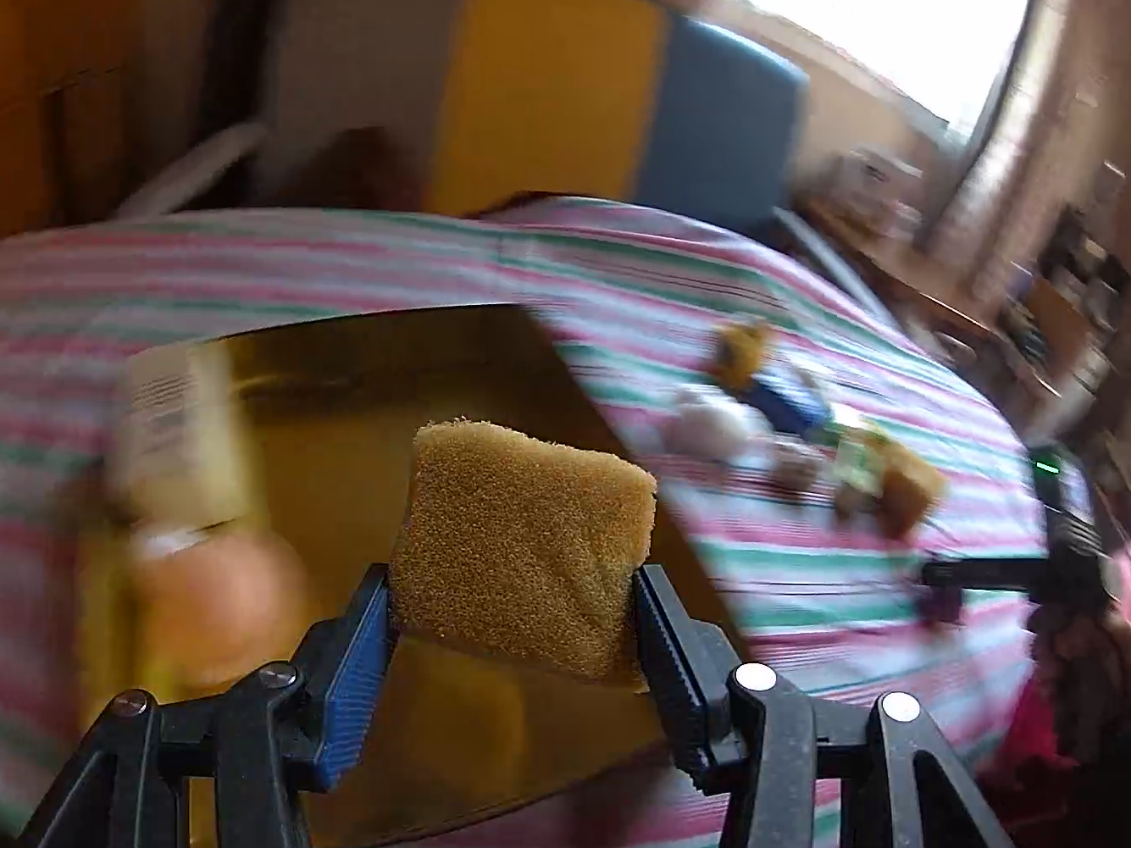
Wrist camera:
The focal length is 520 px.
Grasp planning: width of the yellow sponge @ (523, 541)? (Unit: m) 0.052 m
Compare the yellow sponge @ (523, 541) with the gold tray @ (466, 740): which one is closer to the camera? The yellow sponge is nearer the lens.
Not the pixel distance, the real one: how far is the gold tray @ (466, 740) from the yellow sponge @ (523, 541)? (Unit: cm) Around 15.4 cm.
